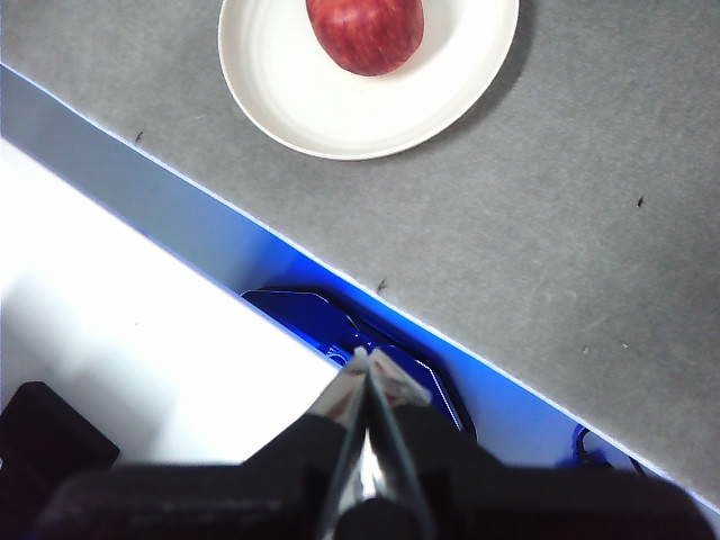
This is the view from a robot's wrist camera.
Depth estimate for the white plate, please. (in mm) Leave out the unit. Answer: 370
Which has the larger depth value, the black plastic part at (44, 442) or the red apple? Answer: black plastic part
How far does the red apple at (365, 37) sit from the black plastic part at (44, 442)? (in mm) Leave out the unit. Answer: 341
